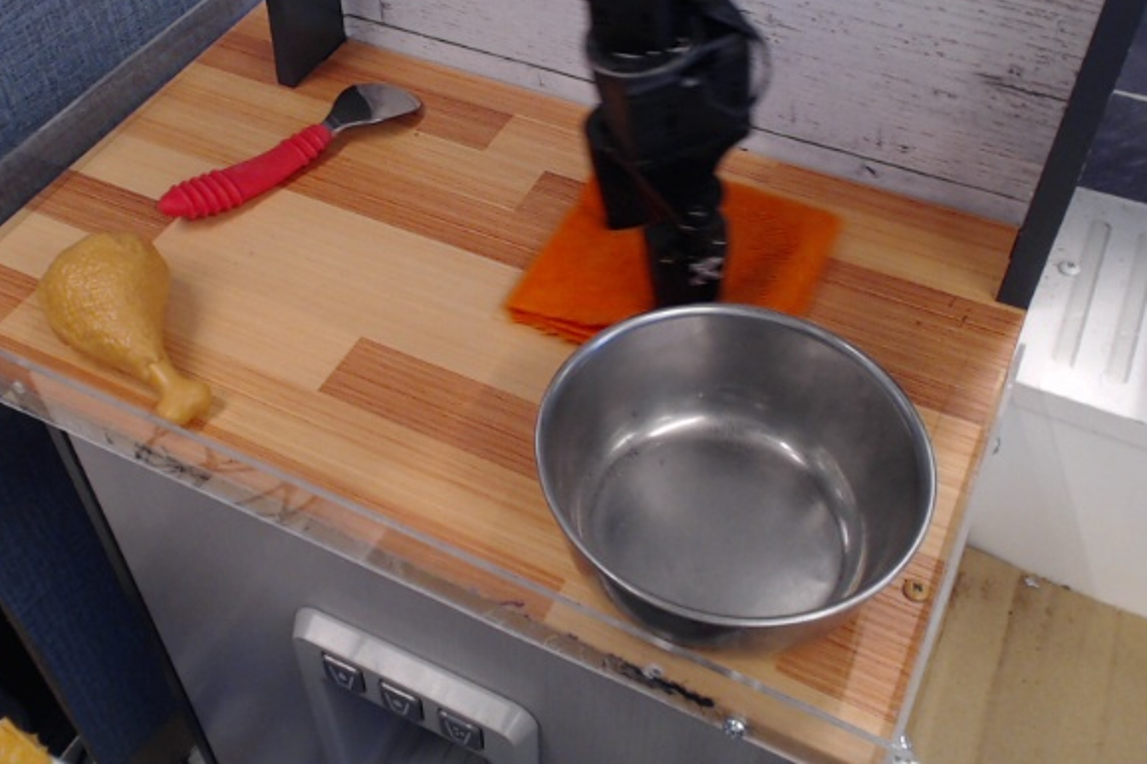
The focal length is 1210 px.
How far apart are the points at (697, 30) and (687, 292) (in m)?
0.104
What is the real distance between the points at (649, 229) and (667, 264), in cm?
1.5
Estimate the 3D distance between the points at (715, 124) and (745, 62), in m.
0.026
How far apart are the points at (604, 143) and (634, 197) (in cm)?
3.4
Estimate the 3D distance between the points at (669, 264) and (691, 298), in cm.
3.4
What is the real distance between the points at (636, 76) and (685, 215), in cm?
5.1
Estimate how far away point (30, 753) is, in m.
0.273
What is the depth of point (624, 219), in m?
0.514
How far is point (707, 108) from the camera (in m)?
0.433
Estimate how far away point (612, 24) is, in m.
0.410
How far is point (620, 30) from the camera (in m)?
0.410
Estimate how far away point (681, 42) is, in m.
0.411
